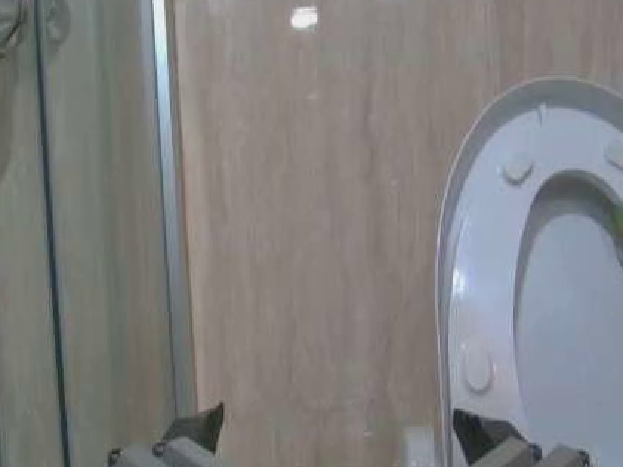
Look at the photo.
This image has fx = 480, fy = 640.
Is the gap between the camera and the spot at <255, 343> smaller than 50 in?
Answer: yep
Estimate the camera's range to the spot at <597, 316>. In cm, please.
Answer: around 62.1 cm
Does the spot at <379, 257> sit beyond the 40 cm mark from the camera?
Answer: yep
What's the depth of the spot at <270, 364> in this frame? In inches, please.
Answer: around 36.1 in
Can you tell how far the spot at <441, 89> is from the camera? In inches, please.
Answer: around 36.4 in
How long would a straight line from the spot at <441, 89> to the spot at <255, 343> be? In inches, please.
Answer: around 20.1 in
